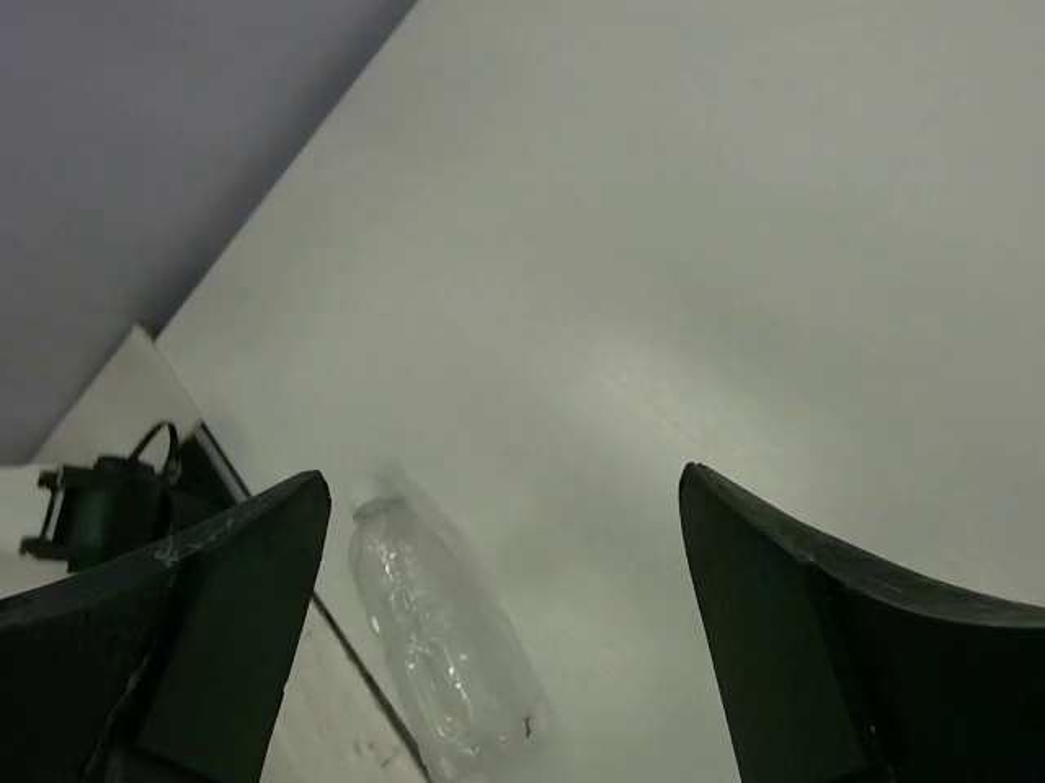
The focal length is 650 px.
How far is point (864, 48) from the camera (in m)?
0.441
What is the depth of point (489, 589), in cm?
44.6
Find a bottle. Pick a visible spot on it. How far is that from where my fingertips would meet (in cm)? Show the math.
Where the fingertips would meet: at (503, 479), depth: about 14.9 cm
Bottle: at (459, 667), depth: about 43.7 cm
Ahead = object depth - fingertip depth = 43.7 - 14.9 = 28.8 cm
Right of the fingertips: about -4.0 cm
Down from the fingertips: about 16.6 cm
Distance = sqrt(ahead^2 + right^2 + down^2) = sqrt(28.8^2 + (-4.0)^2 + 16.6^2) = 33.5 cm
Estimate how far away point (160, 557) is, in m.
0.092
